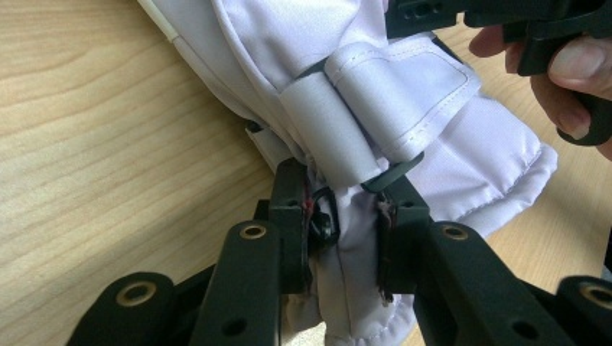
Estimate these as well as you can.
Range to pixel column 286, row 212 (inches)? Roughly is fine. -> Its depth is about 3 in.
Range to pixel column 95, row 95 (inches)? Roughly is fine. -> Its depth is about 4 in.
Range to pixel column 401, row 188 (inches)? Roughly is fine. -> Its depth is about 3 in.
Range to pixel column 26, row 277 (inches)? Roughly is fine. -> Its depth is about 3 in.
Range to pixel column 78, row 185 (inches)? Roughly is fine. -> Its depth is about 4 in.
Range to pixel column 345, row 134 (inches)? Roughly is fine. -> Its depth is about 3 in.
